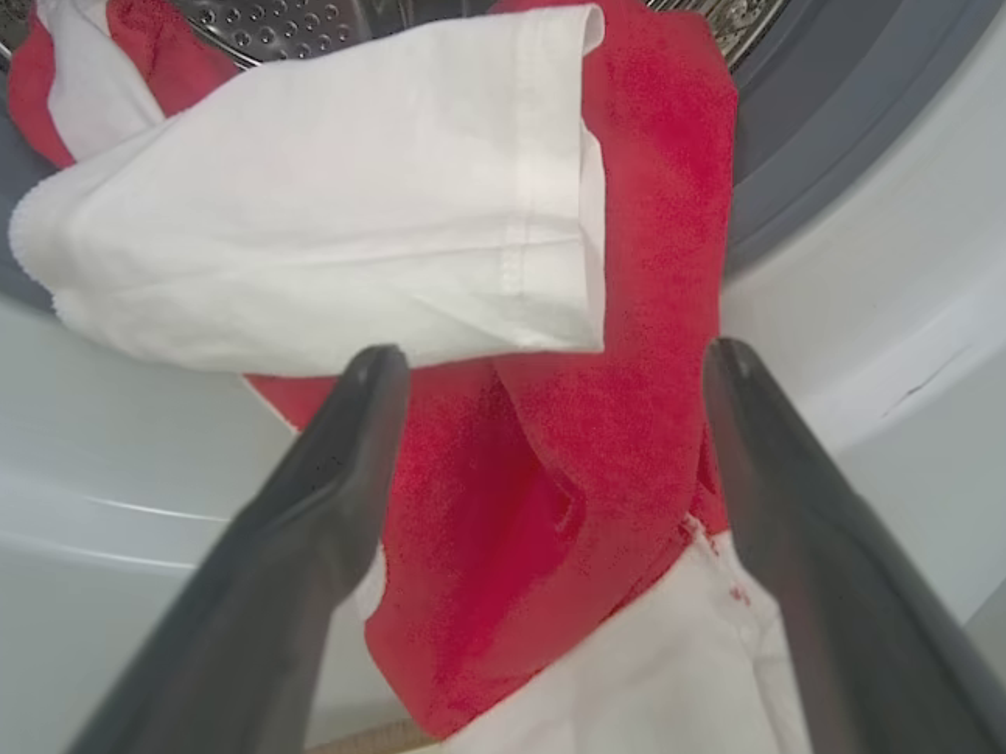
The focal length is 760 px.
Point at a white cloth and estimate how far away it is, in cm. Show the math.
Position in the image: (356, 209)
Edge pixels: (23, 197), (601, 188)
Apparent size = √((601 − 23)² + (197 − 188)²) = 578 px
True size ≈ 13.5 cm
Depth = focal length × true size / apparent size = 760 × 13.5 / 578 = 17.8 cm
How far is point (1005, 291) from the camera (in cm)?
23.9
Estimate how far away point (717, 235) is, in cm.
20.7
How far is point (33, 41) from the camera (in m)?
0.230
